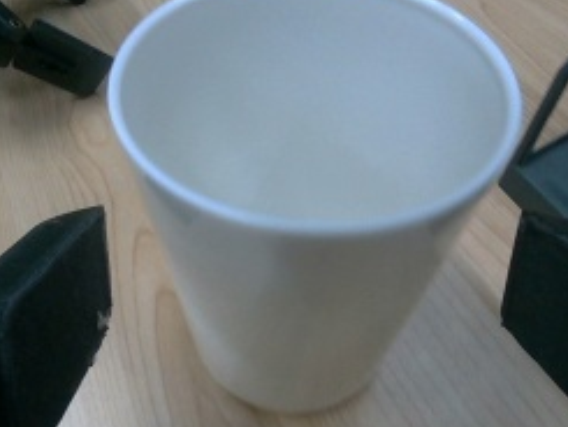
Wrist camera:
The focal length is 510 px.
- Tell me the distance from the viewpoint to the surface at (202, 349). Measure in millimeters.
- 146 millimeters
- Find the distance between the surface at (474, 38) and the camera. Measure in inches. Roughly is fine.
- 4 inches
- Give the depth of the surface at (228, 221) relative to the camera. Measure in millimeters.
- 75 millimeters
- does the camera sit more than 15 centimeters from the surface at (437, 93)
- no
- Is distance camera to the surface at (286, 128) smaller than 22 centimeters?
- yes
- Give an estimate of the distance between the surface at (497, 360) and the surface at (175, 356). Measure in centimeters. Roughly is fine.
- 10 centimeters
